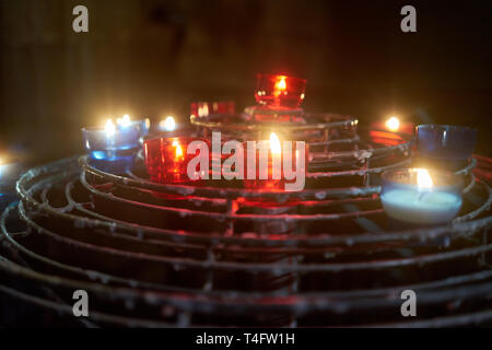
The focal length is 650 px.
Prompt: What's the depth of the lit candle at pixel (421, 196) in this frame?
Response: ~17.4 inches

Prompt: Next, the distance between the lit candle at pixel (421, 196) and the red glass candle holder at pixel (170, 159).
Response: ~7.9 inches

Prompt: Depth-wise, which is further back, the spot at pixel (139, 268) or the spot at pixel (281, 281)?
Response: the spot at pixel (139, 268)

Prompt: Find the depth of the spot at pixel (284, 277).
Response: ~20.5 inches

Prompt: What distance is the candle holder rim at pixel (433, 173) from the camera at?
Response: ~18.5 inches

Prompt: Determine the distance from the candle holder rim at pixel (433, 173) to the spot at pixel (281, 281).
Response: ~5.7 inches

